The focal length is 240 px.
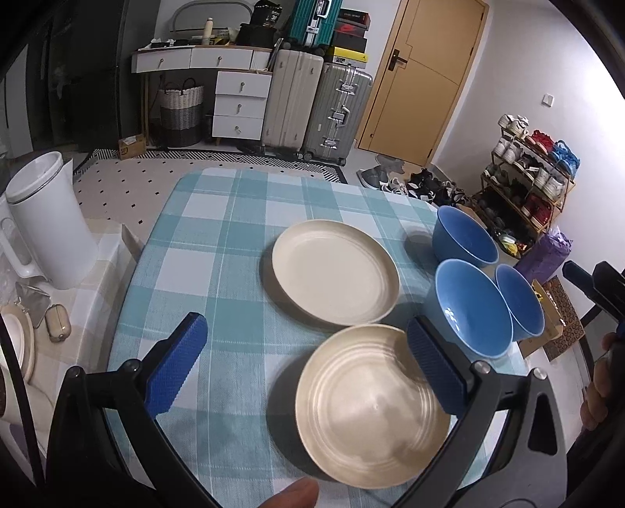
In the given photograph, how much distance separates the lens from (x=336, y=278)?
1.142 feet

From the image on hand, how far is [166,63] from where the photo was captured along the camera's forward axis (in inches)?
37.56

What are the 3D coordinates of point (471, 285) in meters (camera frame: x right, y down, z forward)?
(0.269, 0.068, 0.320)

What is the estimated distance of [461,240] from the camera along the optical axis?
0.467 m

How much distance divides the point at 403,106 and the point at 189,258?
7.299ft

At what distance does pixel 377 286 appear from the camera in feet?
1.171

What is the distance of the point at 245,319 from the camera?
0.268 meters

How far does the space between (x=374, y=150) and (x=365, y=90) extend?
89.8 cm

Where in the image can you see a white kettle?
(49, 221)

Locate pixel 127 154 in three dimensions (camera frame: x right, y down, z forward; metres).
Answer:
(-1.186, -0.593, 1.182)

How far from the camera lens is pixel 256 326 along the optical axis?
265 mm

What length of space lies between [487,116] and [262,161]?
200.1cm

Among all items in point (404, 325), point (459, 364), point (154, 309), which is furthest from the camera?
point (404, 325)

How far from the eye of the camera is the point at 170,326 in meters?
0.233

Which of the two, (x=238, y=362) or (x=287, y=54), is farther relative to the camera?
(x=287, y=54)

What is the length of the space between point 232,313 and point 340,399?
0.160 meters

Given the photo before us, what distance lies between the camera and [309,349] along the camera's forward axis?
0.856ft

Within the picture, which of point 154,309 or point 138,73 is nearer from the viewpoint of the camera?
point 154,309
